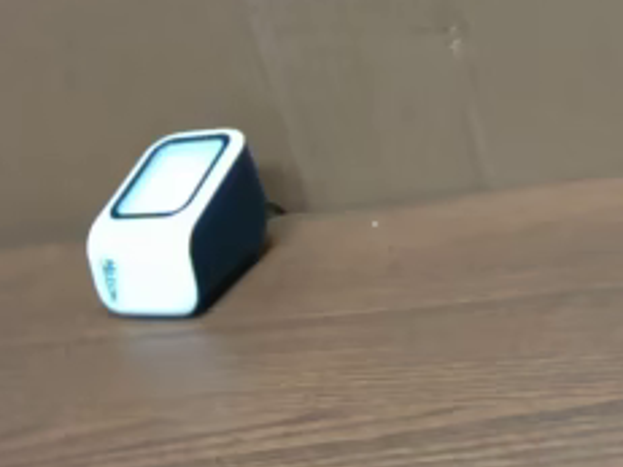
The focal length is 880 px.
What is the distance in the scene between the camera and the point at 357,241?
2.068 feet

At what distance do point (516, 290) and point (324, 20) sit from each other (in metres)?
0.253

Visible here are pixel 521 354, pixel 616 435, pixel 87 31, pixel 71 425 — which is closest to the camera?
pixel 616 435

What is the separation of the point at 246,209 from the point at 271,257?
0.042m

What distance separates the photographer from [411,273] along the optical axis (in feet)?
1.839

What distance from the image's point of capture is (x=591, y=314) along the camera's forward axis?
1.491ft

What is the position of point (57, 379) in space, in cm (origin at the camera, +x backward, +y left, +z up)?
(-57.9, 15.6, -9.2)

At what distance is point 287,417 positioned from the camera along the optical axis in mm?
460

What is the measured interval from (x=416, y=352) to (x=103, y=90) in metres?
0.392

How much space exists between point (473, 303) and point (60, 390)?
0.260m

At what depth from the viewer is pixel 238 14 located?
0.660 m

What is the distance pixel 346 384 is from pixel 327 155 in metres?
0.259

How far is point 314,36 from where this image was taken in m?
0.643

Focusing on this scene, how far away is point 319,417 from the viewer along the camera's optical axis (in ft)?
1.479

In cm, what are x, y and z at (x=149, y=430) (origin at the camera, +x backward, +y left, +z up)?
(-49.1, 8.5, -10.6)

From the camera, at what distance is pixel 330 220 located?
2.236 feet

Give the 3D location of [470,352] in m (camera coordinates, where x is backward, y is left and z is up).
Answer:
(-0.459, -0.086, -0.063)

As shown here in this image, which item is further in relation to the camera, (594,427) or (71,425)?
(71,425)

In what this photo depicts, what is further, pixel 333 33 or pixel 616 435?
pixel 333 33

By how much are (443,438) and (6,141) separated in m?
0.553

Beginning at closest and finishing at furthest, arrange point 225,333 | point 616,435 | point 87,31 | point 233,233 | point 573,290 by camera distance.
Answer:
1. point 616,435
2. point 573,290
3. point 225,333
4. point 233,233
5. point 87,31

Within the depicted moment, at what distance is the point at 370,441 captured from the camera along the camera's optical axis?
0.420m
